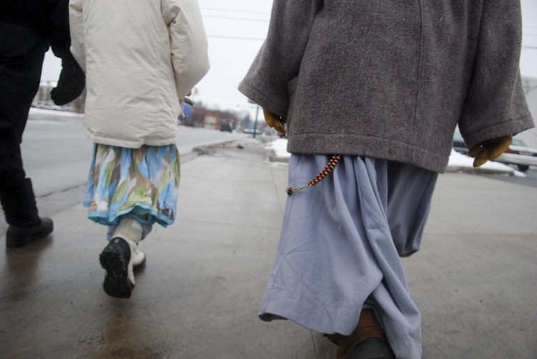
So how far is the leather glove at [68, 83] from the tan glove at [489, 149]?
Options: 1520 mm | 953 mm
1520 mm
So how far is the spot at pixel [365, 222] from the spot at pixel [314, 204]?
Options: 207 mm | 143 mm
143 mm
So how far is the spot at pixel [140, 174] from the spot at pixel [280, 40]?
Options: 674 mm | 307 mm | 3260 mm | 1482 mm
674 mm
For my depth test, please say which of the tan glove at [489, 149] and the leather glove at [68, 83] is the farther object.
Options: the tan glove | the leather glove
the leather glove
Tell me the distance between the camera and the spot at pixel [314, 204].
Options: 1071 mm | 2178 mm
1071 mm
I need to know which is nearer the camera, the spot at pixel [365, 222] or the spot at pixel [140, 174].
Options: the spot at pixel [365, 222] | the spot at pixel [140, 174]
the spot at pixel [365, 222]
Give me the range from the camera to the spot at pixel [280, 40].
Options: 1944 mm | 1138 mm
1138 mm
